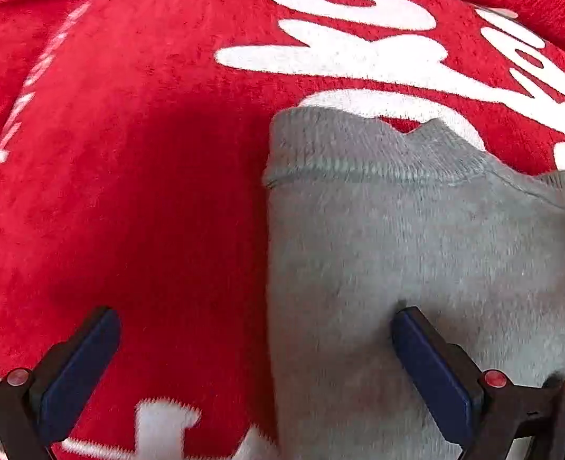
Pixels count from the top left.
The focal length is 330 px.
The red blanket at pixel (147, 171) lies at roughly 5.7 in from the camera.
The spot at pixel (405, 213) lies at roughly 4.8 in from the camera.
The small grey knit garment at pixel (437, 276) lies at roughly 4.6 in from the camera.
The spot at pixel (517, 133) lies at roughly 6.9 in from the camera.
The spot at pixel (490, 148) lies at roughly 6.5 in from the camera.
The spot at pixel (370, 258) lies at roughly 4.5 in from the camera.
